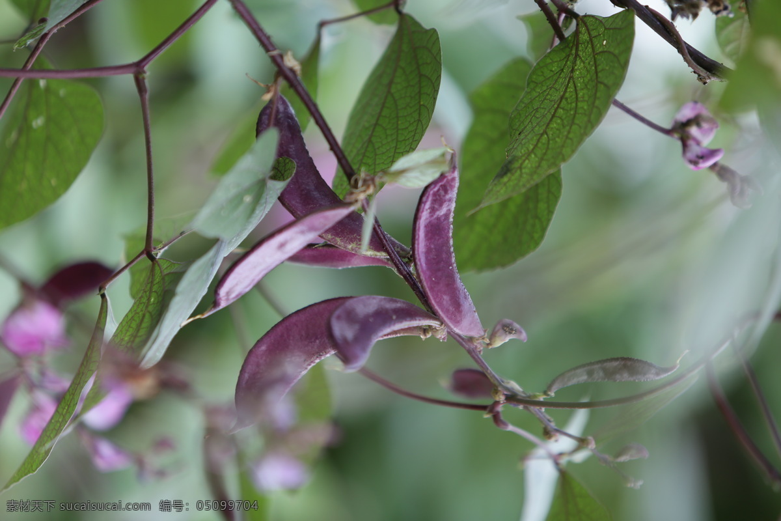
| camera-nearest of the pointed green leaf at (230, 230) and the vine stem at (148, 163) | the pointed green leaf |
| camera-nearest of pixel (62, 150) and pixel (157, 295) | pixel (157, 295) |
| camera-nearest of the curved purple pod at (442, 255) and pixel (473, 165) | the curved purple pod at (442, 255) |
